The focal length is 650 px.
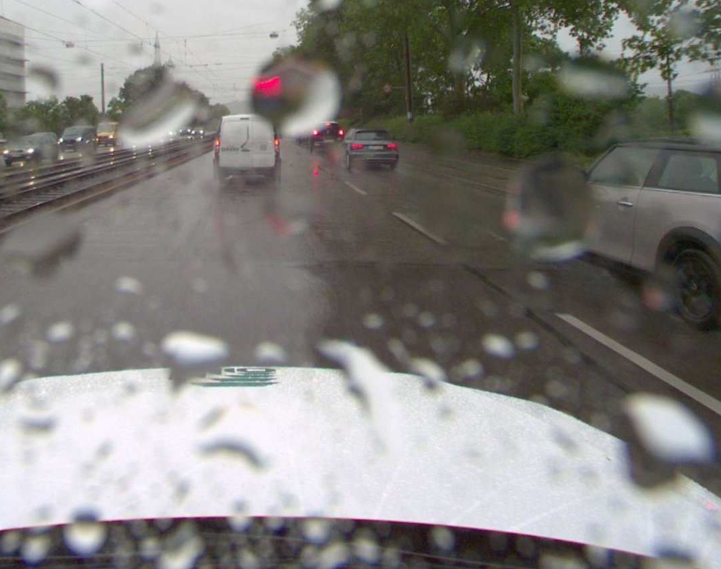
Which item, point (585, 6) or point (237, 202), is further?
point (585, 6)

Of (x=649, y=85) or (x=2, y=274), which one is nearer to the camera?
(x=2, y=274)

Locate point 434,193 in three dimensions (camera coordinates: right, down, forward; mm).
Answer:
(1519, -1981, 14851)

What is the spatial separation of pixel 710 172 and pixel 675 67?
13181mm

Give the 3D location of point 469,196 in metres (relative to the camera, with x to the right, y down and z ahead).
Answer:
(2.19, -1.91, 14.70)

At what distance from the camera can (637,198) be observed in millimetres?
6360

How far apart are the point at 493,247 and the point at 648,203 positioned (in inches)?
113

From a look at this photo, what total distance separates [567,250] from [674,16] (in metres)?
10.3

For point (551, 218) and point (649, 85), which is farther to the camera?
point (649, 85)

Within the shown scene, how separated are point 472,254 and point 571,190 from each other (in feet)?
4.51

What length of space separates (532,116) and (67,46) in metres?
36.5

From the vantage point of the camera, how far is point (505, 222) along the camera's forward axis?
36.1 ft

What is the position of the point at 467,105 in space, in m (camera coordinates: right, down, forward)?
(5.58, -9.51, 36.04)

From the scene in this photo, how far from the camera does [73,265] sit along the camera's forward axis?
684cm

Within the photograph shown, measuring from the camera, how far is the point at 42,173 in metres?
24.3

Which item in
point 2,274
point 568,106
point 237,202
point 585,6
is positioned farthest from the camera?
point 585,6

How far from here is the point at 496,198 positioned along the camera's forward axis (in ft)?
46.8

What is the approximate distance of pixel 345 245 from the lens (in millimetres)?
8361

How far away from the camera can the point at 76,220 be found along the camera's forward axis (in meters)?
9.79

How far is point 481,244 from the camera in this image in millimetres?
9050

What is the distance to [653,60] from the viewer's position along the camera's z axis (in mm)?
16282

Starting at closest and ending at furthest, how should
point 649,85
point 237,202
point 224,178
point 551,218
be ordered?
point 551,218 < point 237,202 < point 224,178 < point 649,85

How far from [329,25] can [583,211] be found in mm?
53597
